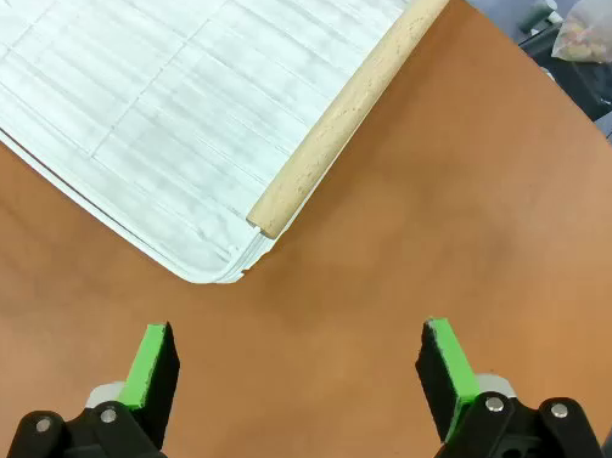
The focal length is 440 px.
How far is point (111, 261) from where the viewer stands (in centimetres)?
28.0

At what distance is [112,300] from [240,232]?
10.0 centimetres

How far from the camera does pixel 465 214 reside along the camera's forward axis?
1.088 feet

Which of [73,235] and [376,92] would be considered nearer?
[376,92]

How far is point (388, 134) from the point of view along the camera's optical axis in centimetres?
32.7

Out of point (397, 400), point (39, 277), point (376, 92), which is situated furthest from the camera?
point (397, 400)

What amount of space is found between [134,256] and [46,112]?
0.424 ft

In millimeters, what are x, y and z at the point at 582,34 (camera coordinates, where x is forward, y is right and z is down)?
(894, 707, -499)

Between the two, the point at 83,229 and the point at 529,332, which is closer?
the point at 83,229

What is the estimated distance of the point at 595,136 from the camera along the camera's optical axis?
372mm

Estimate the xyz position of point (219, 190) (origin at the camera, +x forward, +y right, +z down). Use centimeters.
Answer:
(29.6, -5.9, -2.7)

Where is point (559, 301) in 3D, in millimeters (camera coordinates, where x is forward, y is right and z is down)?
(341, 223, 64)

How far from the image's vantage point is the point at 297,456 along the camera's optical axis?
28.8cm

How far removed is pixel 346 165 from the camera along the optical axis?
318 mm

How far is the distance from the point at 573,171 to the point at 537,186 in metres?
0.053

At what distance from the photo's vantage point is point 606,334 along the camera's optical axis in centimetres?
34.9

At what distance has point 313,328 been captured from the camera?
0.301 metres

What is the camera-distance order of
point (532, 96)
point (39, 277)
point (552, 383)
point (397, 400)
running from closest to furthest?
point (39, 277)
point (397, 400)
point (552, 383)
point (532, 96)

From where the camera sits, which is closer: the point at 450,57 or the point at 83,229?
the point at 83,229

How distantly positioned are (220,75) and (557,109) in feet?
1.016

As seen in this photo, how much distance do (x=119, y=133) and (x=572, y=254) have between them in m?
0.389

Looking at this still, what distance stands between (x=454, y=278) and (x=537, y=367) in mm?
118

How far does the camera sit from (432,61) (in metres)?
0.343
